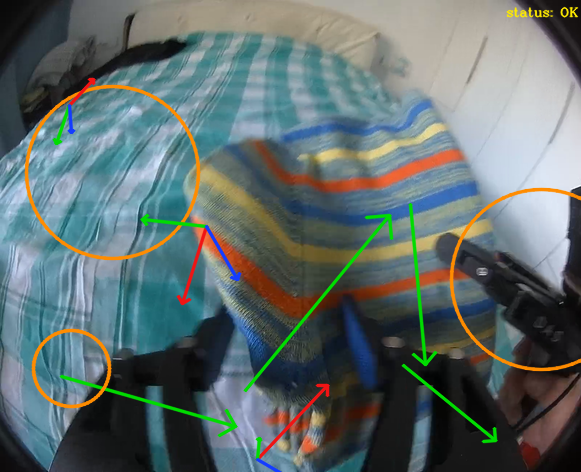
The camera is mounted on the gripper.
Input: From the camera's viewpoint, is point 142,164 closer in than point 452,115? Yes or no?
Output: Yes.
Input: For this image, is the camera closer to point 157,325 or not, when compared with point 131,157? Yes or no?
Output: Yes.
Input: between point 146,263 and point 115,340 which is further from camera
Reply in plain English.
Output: That would be point 146,263.
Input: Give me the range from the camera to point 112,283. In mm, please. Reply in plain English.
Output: 177 millimeters or so.
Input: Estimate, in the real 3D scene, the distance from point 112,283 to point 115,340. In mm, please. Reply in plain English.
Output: 60 millimeters
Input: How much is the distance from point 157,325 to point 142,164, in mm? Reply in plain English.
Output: ~273 millimeters
